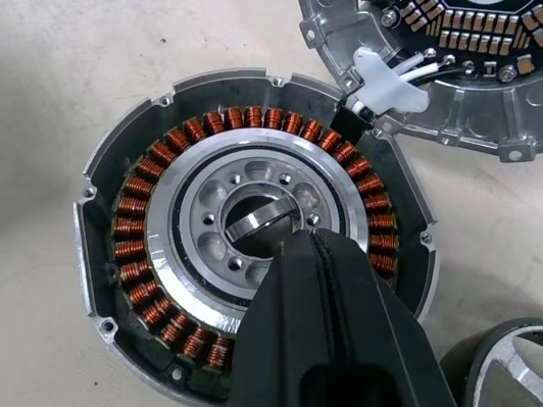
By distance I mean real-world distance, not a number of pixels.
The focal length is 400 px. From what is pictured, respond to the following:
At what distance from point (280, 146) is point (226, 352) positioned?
59mm

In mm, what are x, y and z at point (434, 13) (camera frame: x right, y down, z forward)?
(40, -47, 99)

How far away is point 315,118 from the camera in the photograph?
12.9cm

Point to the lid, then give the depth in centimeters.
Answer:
(474, 45), 9.8 centimeters

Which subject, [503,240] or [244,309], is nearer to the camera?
[244,309]

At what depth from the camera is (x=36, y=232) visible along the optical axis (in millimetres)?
123

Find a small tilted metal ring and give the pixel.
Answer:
(256,222)

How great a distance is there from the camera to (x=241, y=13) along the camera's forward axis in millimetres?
170

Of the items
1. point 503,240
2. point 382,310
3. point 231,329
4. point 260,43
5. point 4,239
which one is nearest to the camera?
point 382,310

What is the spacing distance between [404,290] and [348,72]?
0.06 m

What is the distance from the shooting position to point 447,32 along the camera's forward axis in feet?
0.33

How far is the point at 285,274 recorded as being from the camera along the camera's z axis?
7.3 centimetres

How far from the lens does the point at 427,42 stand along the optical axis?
105 mm

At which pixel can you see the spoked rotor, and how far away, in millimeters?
[520,380], 101 millimeters

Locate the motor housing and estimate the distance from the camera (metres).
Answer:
[138,229], 0.106 metres

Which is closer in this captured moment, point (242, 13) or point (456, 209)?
point (456, 209)

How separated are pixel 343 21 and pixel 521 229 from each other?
99mm

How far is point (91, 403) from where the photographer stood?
0.11 m

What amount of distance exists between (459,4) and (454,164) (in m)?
0.07

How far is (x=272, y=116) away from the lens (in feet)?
0.41

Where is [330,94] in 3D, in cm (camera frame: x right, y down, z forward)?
(1.8, -3.4, 12.5)
